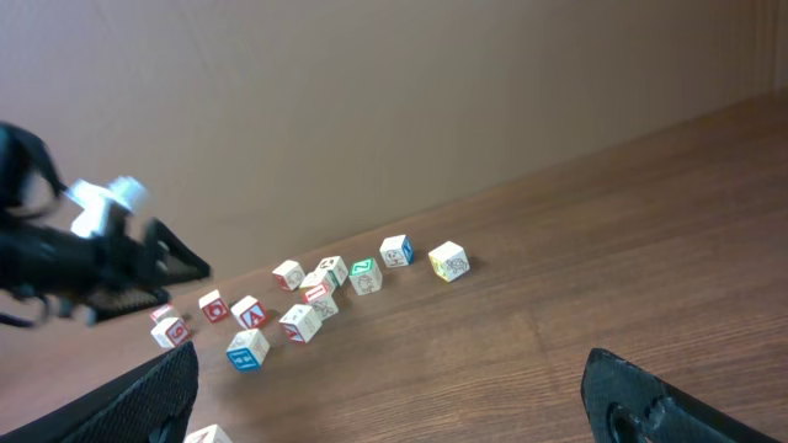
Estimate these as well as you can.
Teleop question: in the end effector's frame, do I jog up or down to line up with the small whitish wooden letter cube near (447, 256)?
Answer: down
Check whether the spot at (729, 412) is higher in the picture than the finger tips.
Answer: no
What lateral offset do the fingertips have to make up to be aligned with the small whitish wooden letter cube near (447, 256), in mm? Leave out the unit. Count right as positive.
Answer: 61
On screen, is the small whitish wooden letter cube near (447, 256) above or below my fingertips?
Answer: above
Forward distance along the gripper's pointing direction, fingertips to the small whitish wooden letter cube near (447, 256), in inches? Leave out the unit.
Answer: 12.5
